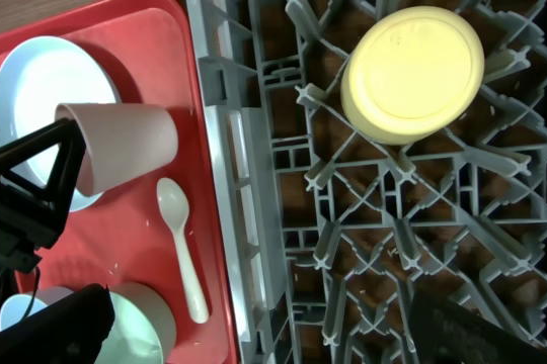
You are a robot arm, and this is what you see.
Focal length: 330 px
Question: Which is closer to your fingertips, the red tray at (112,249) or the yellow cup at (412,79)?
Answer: The yellow cup

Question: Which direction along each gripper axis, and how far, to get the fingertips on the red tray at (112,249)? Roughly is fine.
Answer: 17 cm to the left, 15 cm down, 23 cm forward

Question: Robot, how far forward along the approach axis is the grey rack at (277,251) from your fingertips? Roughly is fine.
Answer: 16 cm

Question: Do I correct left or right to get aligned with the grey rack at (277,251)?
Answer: Right

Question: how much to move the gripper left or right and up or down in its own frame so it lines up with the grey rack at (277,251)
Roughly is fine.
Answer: 2 cm to the right, 10 cm down

